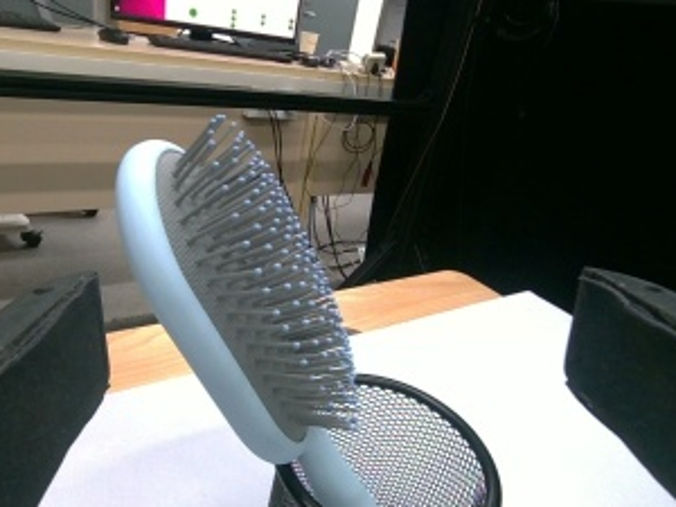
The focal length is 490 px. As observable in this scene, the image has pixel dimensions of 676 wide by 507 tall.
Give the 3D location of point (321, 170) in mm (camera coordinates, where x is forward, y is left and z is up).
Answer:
(1643, 61, 278)

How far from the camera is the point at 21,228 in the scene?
1.588 metres

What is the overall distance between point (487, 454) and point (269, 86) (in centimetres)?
132.6

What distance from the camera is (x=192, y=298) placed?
12.1cm

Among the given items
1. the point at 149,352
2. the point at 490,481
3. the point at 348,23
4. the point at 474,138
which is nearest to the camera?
the point at 490,481

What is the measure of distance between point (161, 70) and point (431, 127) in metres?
0.731

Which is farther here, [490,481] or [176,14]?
[176,14]

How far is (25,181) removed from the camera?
3.755 feet

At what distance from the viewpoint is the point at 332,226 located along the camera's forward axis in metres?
1.809

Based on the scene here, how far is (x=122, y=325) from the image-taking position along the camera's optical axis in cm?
134.8

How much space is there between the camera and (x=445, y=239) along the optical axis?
1.604 meters

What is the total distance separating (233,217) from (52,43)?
119.9cm

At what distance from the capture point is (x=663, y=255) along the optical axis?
1180mm

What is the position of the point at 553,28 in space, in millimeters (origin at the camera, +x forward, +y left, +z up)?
(1335, -552, 584)

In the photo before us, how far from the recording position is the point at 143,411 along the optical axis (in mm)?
305

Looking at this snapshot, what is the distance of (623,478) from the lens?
1.139 ft

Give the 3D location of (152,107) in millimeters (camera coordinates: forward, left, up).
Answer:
(1231, 485, 382)

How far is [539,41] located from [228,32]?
928 millimetres

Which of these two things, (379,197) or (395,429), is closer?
(395,429)

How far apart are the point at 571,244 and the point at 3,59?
1438 millimetres

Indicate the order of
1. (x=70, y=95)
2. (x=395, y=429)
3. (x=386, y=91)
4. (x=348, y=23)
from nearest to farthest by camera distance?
(x=395, y=429) → (x=70, y=95) → (x=386, y=91) → (x=348, y=23)

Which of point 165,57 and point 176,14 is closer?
point 165,57

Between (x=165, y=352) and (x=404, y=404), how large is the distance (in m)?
0.234
